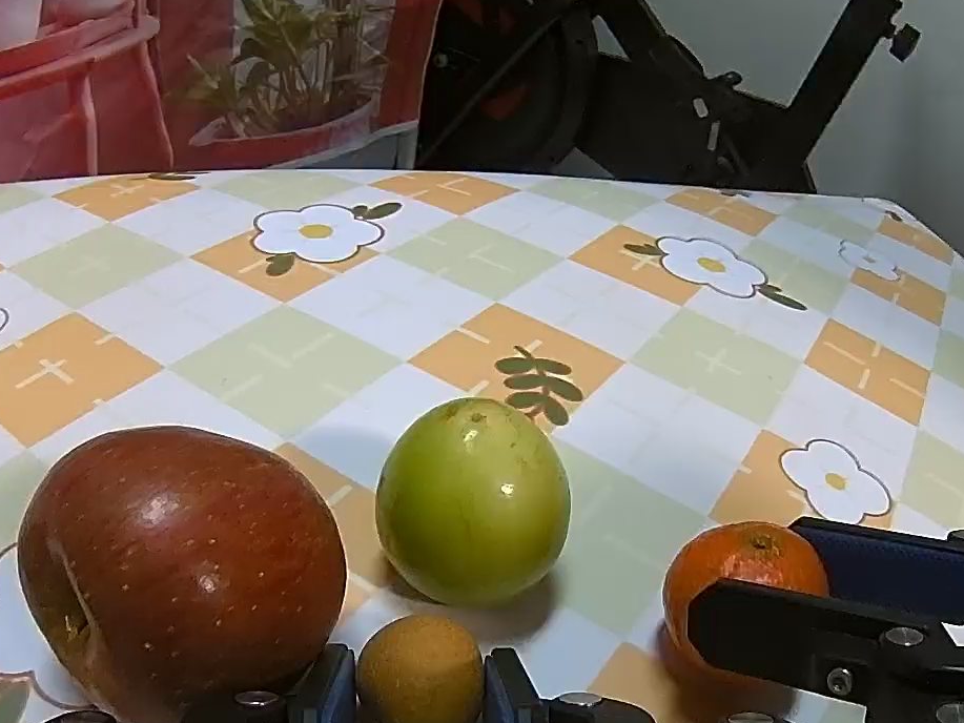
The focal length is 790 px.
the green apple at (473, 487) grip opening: 4 centimetres
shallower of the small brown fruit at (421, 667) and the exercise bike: the small brown fruit
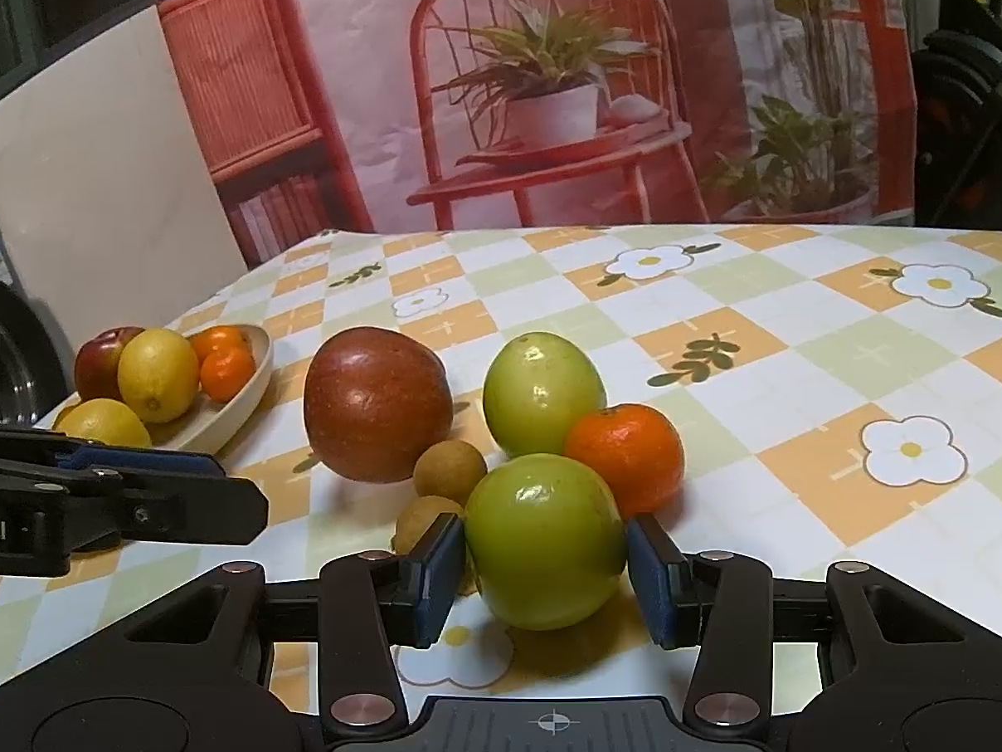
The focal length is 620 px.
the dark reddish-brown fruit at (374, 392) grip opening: 6 centimetres
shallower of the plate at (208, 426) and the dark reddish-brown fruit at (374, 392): the dark reddish-brown fruit
